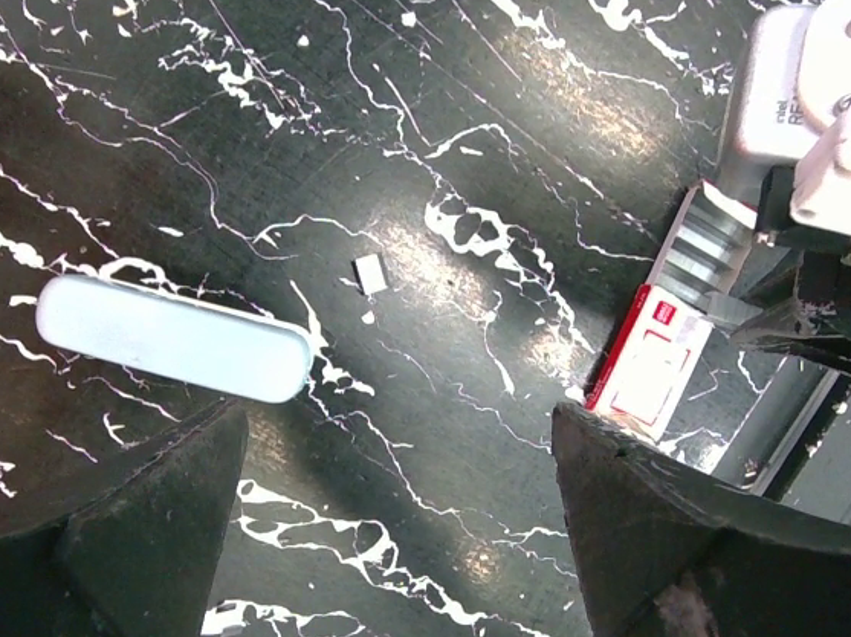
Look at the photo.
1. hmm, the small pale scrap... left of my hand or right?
left
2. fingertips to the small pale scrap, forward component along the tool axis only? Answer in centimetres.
11.9 centimeters
